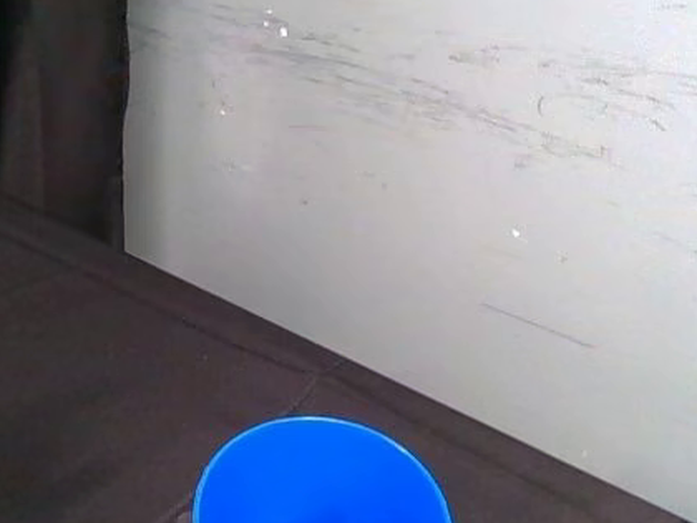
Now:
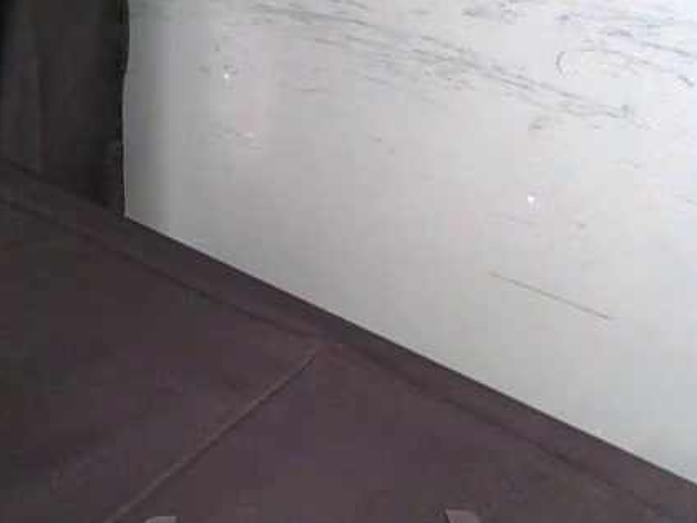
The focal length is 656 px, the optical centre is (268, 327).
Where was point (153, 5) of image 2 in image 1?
[151, 44]
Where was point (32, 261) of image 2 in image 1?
[39, 300]
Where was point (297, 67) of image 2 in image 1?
[291, 105]
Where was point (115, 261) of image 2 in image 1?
[119, 299]
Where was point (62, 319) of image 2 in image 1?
[70, 358]
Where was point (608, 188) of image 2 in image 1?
[588, 224]
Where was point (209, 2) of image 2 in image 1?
[206, 42]
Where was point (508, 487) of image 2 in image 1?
[494, 517]
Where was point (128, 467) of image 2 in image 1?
[137, 503]
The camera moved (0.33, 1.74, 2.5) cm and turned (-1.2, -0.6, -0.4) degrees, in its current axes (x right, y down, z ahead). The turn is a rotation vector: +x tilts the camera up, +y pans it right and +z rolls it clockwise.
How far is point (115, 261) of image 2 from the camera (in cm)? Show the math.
In image 1: (119, 299)
Lens distortion: small
With the camera's turn undone = (119, 299) rotated by (1.2, 0.6, 0.4) degrees = (126, 284)
Shift in y = 284 - 261 = 23 px
Pixels from centre = 284 - 327 = -43 px
Depth = (focal length × move down - pixels from centre × move ahead) / shift = (656 × 1.74 - (-43) × 2.5) / 23 = (1141.44 - (-107.5)) / 23 = 1248.94 / 23 = 54.3 cm
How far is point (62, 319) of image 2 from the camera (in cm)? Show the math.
In image 1: (70, 358)
Lens distortion: small
With the camera's turn undone = (70, 358) rotated by (1.2, 0.6, 0.4) degrees = (77, 343)
Shift in y = 343 - 319 = 24 px
Pixels from centre = 343 - 327 = 16 px
Depth = (focal length × move down - pixels from centre × move ahead) / shift = (656 × 1.74 - 16 × 2.5) / 24 = (1141.44 - 40) / 24 = 1101.44 / 24 = 45.9 cm
